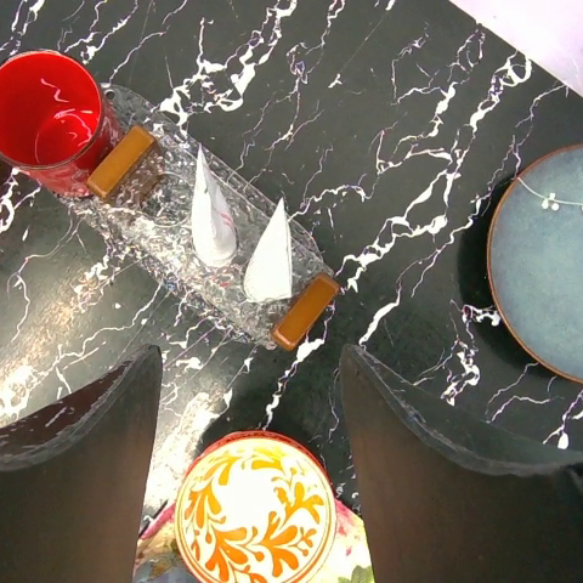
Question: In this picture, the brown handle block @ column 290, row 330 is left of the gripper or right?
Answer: right

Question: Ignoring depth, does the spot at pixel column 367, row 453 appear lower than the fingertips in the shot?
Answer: Yes

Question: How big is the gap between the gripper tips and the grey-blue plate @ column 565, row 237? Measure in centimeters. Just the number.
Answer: 39.8

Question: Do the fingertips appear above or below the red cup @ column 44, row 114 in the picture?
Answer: Below

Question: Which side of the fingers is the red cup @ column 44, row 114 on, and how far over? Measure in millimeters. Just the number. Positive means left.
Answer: +176

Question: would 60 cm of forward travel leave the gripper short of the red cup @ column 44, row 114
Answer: No

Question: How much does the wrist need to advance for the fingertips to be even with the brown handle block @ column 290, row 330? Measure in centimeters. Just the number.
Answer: 11.6

